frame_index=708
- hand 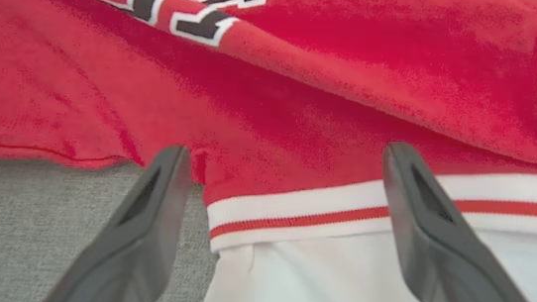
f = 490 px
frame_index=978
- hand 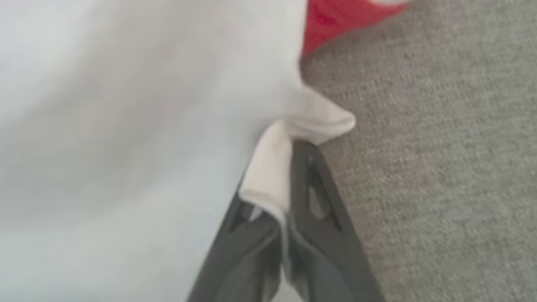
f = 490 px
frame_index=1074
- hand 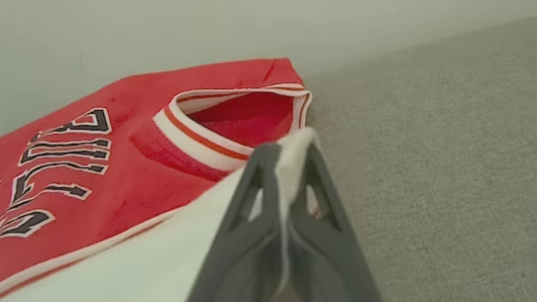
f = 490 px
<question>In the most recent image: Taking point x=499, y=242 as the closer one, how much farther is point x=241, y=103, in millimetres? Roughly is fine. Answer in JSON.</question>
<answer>{"estimate_mm": 98}</answer>
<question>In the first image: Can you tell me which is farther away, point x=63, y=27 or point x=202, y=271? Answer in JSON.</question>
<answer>{"estimate": "point x=63, y=27"}</answer>
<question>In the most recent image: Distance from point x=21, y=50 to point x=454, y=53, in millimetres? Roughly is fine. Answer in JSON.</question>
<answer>{"estimate_mm": 425}</answer>
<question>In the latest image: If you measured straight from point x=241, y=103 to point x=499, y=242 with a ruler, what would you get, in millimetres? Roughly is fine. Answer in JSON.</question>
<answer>{"estimate_mm": 186}</answer>
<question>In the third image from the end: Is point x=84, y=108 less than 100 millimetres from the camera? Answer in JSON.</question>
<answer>{"estimate": false}</answer>
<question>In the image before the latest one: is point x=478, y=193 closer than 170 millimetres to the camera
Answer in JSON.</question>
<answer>{"estimate": true}</answer>
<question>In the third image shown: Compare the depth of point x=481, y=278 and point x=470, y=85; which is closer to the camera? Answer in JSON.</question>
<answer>{"estimate": "point x=481, y=278"}</answer>
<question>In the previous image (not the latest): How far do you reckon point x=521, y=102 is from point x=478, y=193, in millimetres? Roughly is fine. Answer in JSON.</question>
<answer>{"estimate_mm": 25}</answer>
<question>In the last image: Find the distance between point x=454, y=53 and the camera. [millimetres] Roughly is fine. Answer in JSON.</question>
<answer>{"estimate_mm": 391}</answer>
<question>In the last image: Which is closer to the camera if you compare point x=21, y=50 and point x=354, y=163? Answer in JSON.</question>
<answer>{"estimate": "point x=354, y=163"}</answer>
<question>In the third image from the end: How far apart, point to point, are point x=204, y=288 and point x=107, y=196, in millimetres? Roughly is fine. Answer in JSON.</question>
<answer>{"estimate_mm": 58}</answer>
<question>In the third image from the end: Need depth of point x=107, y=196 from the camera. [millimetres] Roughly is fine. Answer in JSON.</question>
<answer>{"estimate_mm": 197}</answer>
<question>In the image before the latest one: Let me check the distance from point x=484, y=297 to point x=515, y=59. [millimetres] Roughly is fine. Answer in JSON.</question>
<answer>{"estimate_mm": 57}</answer>
